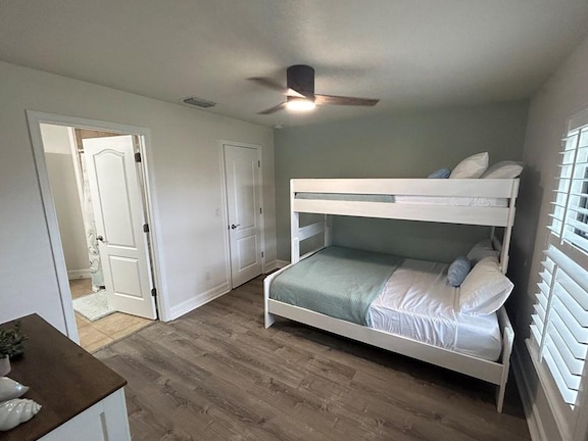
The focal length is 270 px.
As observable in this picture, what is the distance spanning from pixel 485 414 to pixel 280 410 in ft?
4.66

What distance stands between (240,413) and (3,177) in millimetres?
2349

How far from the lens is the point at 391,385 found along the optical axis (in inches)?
81.1

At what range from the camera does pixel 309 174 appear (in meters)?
4.21

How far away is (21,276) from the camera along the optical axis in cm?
205

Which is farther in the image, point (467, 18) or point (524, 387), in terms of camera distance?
point (524, 387)

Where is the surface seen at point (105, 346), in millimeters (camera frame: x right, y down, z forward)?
(-1833, 1239, 2633)

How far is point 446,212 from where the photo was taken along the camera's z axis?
87.7 inches

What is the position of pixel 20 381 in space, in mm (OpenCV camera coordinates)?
(-1119, 664, 1115)

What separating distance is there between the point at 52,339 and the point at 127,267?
1.81 metres

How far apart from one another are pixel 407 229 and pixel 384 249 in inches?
17.1

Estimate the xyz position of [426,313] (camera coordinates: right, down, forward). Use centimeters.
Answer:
(104, 73, 203)

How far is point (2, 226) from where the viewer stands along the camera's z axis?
6.38 ft

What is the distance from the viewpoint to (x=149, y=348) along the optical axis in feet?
8.49

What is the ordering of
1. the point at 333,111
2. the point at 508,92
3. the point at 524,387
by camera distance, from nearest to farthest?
1. the point at 524,387
2. the point at 508,92
3. the point at 333,111

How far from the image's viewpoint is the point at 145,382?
7.09 ft

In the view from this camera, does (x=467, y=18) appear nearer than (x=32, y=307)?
Yes

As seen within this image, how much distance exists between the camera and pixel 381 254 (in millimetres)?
3556

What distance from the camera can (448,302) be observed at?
213cm

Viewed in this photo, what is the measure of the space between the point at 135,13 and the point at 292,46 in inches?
32.3

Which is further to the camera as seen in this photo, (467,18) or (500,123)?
(500,123)

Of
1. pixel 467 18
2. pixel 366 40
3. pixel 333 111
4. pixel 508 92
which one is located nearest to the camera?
pixel 467 18

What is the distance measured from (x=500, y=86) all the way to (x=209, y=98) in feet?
8.83
